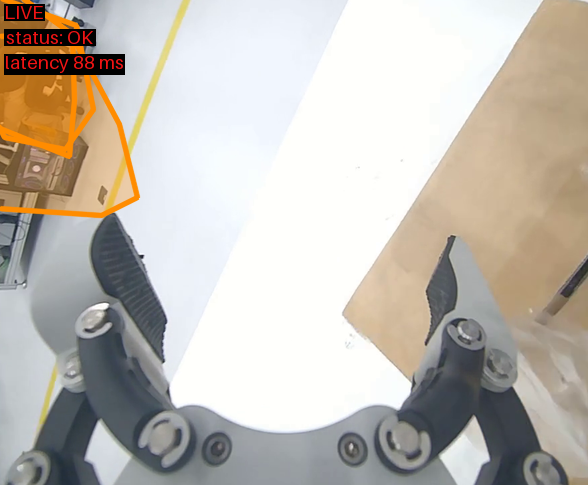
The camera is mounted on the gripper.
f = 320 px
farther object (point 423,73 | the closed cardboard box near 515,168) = Point 423,73.
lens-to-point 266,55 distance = 1.42 meters.
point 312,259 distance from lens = 0.52 meters.
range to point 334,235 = 0.50 meters.
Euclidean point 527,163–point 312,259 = 0.34 meters.
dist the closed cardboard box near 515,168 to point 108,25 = 3.25 meters.
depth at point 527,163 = 0.23 meters.
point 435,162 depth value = 0.42 meters.
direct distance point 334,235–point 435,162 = 0.18 meters.
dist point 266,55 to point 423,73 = 1.22 meters.
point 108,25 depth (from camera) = 2.41 meters.
